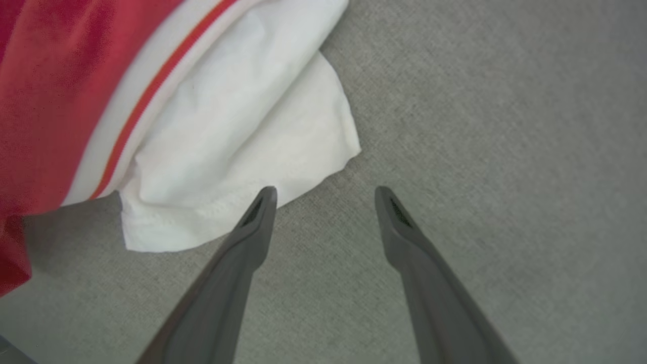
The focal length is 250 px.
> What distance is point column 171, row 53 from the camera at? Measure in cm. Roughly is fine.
Around 10 cm
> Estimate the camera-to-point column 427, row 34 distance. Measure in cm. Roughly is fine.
Around 12 cm
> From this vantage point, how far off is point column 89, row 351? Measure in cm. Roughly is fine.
Around 14 cm
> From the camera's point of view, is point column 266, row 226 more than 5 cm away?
Yes
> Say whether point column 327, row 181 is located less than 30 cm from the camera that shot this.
Yes
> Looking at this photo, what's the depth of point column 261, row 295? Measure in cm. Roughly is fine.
Around 13 cm
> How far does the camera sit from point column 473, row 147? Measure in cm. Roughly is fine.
Around 13 cm
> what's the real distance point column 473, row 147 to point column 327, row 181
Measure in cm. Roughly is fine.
Around 8 cm
